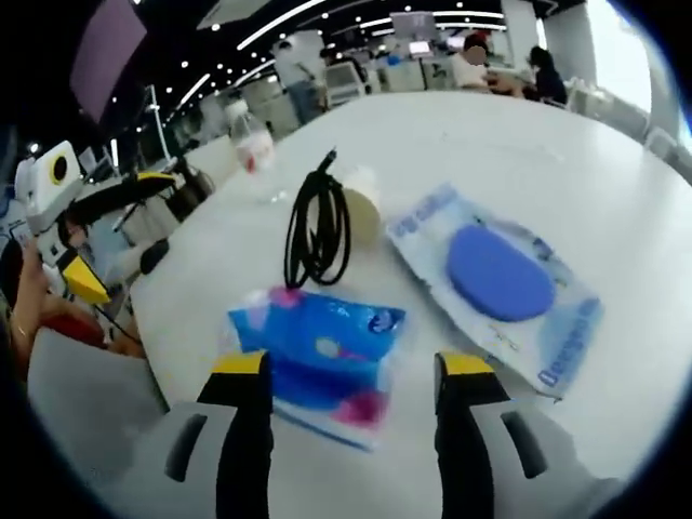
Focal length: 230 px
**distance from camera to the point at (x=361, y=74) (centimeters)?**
The depth is 207.1 centimeters.

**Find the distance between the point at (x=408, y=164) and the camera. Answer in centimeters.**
32.6 centimeters, roughly.

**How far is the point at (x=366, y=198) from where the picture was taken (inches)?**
7.5 inches, roughly.

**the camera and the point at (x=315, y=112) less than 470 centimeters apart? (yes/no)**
yes

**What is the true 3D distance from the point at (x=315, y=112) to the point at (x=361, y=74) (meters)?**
The distance is about 1.096 meters.

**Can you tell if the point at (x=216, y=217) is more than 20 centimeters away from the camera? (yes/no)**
yes

